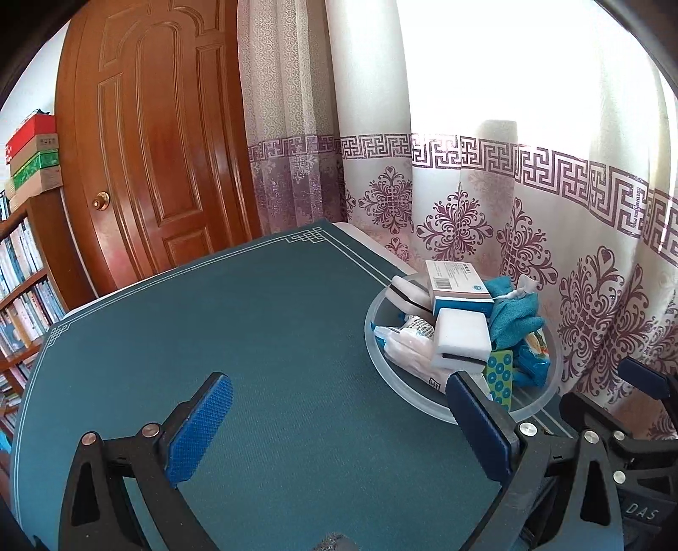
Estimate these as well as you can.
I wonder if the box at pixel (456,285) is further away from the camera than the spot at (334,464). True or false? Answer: true
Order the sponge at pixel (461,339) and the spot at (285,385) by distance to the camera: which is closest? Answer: the sponge at pixel (461,339)
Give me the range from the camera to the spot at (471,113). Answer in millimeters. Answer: about 265 mm
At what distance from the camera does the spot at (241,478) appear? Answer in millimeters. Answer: about 169 mm
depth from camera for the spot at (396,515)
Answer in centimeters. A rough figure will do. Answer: about 14 cm
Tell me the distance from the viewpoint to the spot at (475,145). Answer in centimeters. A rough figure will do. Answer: about 30 cm
